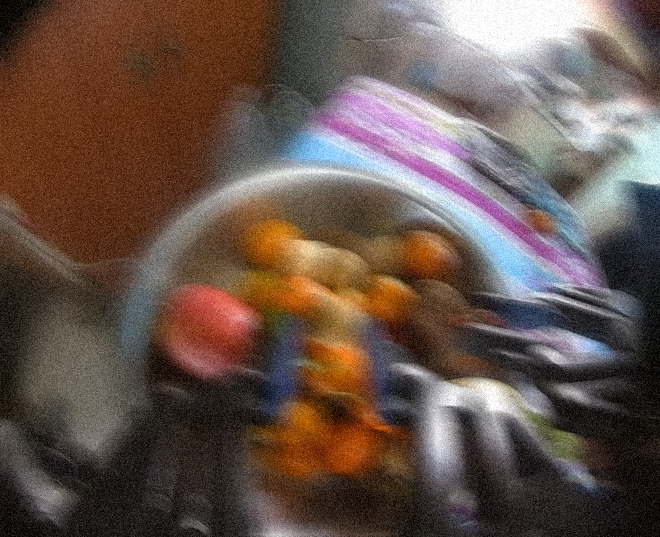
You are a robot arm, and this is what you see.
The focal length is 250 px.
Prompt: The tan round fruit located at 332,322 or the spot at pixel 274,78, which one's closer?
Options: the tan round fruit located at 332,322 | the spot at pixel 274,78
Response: the tan round fruit located at 332,322

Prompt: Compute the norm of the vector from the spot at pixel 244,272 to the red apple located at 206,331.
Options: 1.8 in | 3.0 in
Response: 3.0 in

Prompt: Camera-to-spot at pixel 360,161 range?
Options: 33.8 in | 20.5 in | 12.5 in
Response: 12.5 in

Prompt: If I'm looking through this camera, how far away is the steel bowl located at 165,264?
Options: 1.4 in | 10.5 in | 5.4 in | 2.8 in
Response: 5.4 in

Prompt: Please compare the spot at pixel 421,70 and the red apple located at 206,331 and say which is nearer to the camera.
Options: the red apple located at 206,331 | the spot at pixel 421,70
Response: the red apple located at 206,331

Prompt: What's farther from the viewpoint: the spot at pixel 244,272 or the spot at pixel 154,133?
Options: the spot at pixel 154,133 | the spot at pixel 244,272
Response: the spot at pixel 154,133

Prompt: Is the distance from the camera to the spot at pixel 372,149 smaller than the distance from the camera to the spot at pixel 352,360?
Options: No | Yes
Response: No

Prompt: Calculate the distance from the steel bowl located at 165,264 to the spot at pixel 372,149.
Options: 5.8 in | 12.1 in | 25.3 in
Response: 12.1 in

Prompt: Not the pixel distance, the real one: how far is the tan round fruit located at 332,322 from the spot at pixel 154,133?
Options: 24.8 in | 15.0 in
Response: 24.8 in

